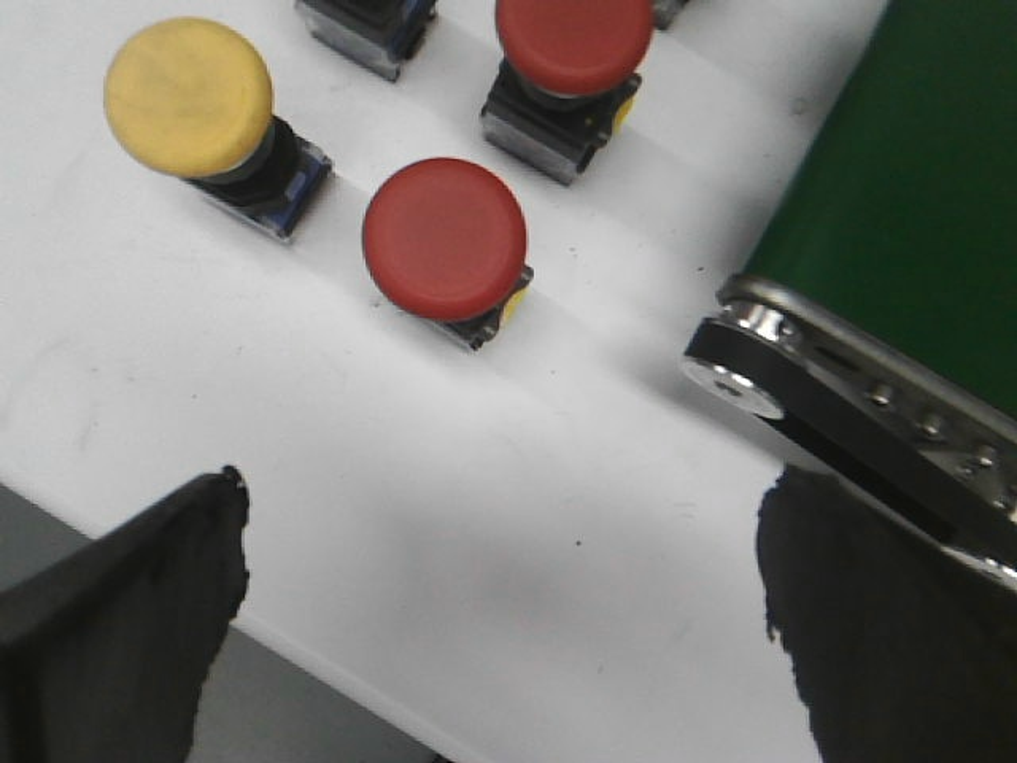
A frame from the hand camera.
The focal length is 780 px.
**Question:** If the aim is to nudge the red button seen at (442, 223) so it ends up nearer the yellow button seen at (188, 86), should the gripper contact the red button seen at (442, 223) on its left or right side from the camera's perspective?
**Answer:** Right

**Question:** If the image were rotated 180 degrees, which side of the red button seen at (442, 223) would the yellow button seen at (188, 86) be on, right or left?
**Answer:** Right

